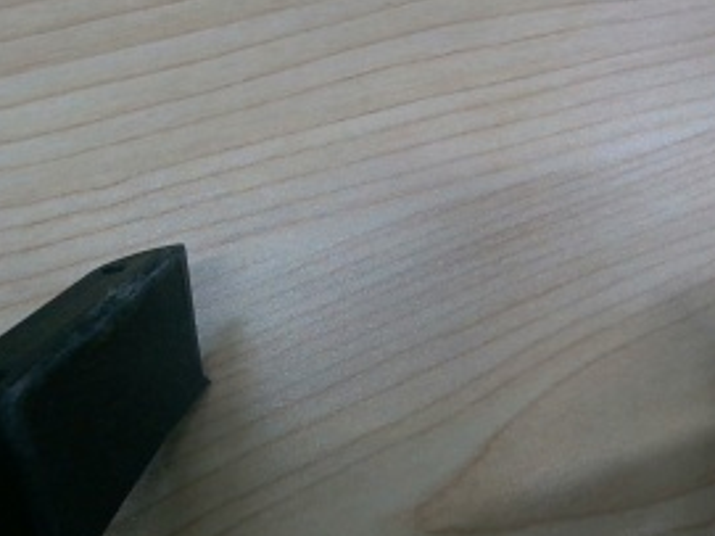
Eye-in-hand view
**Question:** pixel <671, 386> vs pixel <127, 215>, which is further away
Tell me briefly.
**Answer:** Probably pixel <127, 215>.

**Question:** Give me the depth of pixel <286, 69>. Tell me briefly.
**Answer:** 0.128 m from the camera.

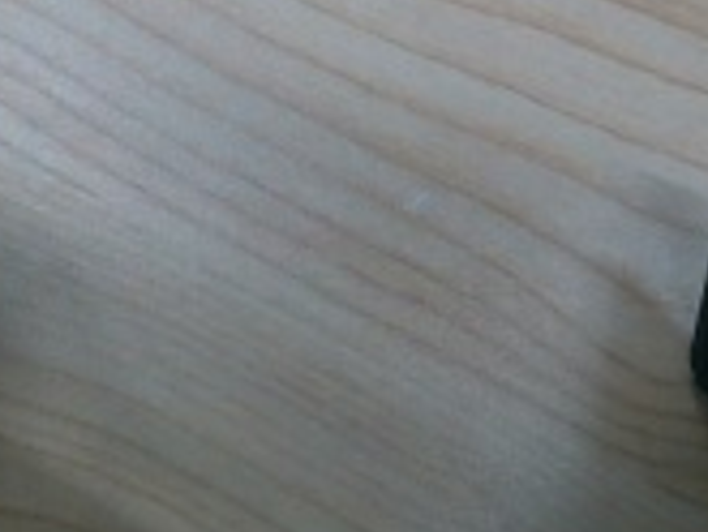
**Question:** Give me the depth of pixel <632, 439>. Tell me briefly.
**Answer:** 0.104 m from the camera.

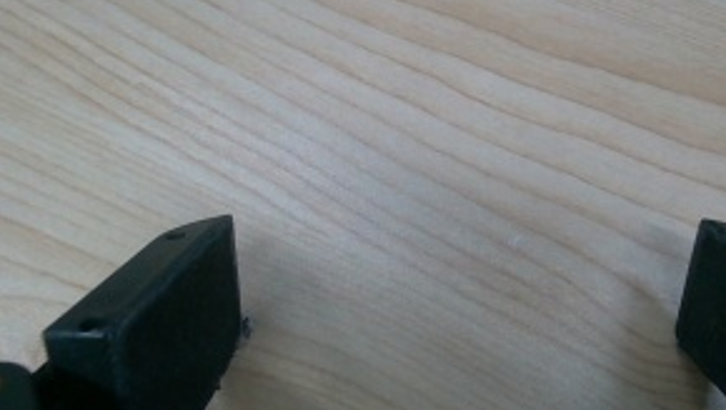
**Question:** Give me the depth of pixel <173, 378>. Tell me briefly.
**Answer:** 0.070 m from the camera.

